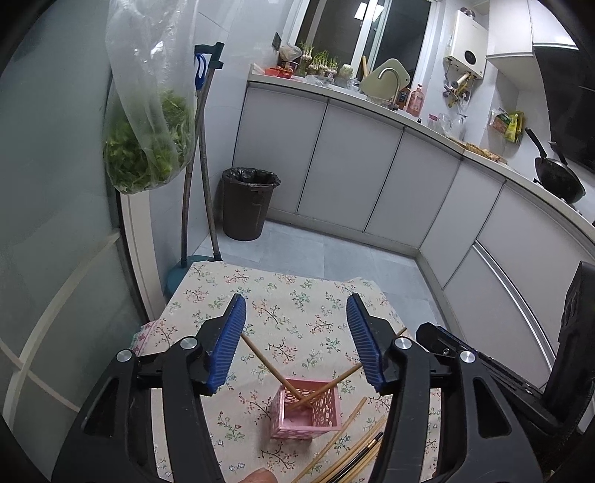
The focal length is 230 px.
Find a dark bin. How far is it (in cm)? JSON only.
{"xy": [247, 203], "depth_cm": 99.6}
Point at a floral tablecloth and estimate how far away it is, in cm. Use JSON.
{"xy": [290, 308], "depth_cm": 48.4}
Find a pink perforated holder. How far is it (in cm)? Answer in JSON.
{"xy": [307, 411], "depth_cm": 30.4}
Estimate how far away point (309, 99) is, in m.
0.951
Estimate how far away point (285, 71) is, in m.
1.015
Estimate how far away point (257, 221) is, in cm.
108.8
